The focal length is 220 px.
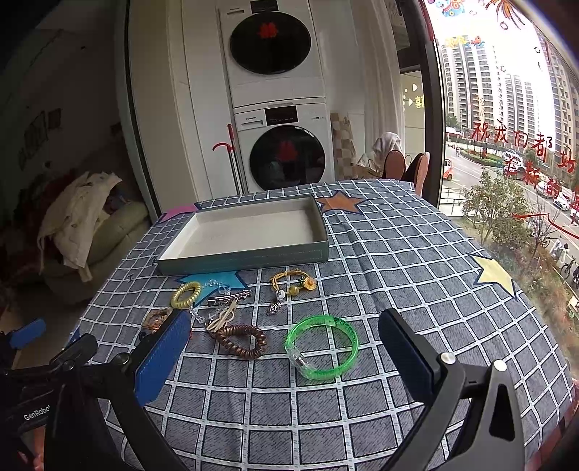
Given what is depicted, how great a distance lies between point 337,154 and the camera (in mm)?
1418

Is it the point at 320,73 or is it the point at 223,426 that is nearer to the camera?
the point at 223,426

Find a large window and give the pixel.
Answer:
(514, 144)

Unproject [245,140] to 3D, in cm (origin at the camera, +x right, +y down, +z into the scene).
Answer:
(-24.1, -67.9, 129.2)

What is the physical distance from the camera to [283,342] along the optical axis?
22.6cm

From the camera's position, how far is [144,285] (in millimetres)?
345

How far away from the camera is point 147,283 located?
34.8cm

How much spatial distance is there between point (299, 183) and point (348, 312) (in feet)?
4.300

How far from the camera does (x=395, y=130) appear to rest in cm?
102.9

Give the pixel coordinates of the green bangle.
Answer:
(322, 346)

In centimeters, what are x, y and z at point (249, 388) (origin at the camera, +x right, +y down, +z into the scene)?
(-3.3, 13.7, 18.4)

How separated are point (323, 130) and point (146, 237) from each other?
1.228 meters

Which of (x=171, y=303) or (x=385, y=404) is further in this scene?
(x=171, y=303)

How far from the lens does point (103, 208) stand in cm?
98.4

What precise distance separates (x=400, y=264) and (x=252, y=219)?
1.085 feet

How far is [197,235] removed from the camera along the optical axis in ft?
1.559

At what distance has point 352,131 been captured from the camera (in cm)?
138.5

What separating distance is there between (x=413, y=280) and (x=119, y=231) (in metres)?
1.189

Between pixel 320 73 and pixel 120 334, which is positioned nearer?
pixel 120 334
